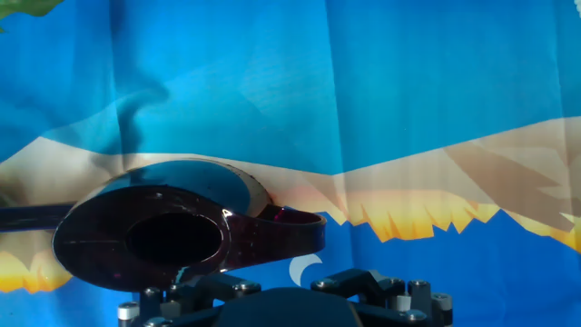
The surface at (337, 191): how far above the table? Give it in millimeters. approx. 0 millimetres
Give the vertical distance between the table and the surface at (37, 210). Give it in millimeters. approx. 71 millimetres
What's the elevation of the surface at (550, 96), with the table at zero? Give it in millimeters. approx. 0 millimetres
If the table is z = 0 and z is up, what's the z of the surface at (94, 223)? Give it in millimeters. approx. 153 millimetres
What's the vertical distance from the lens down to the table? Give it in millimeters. approx. 421 millimetres
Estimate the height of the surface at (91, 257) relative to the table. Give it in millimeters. approx. 153 millimetres
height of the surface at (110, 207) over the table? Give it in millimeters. approx. 151 millimetres
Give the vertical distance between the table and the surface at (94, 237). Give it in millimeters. approx. 153 millimetres
